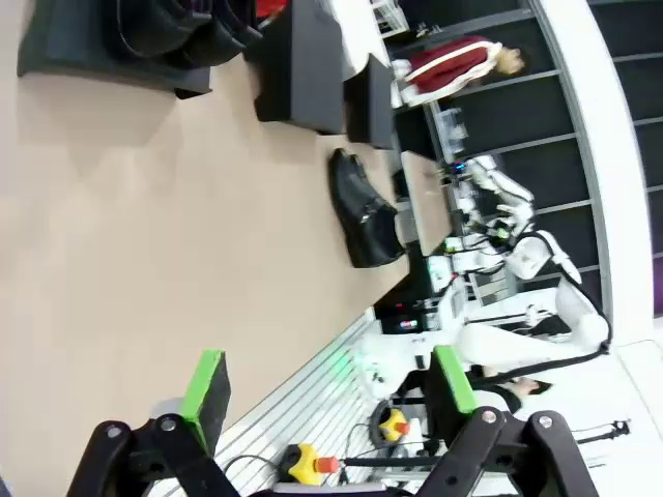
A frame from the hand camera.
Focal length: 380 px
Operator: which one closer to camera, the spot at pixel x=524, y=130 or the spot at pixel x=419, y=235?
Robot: the spot at pixel x=419, y=235
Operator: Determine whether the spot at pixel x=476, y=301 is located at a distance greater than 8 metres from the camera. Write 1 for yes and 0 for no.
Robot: 0
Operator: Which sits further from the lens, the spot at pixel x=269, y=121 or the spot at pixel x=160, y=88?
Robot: the spot at pixel x=269, y=121
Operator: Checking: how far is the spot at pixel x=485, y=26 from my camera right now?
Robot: roughly 3.86 metres
